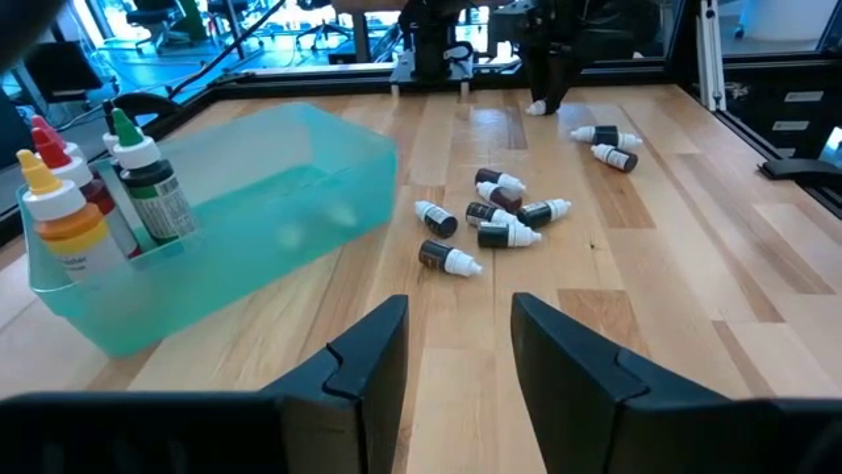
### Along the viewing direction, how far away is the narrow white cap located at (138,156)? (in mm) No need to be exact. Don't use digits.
three hundred five millimetres

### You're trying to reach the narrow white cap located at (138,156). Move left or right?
left

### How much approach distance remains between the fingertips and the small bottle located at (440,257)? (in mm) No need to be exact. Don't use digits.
one hundred ninety millimetres

